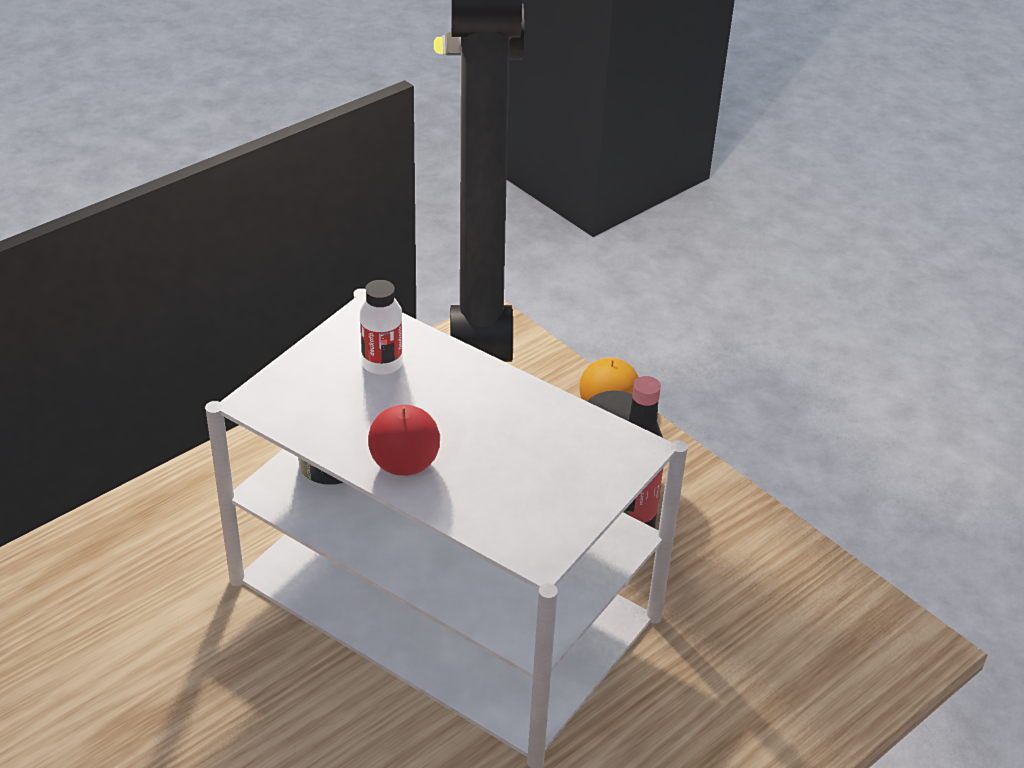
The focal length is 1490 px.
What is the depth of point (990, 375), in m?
2.985
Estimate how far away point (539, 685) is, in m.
1.445
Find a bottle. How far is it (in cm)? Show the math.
Position in the image: (381, 329)
Edge pixels: (379, 280), (382, 373)
Size in the image = √((382 − 379)² + (373 − 280)²) = 93 px
Real size ≈ 10.3 cm
Depth = focal length × real size ÷ size in the image = 1490 × 10.3 ÷ 93 = 165.0 cm
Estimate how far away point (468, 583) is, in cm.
154.2
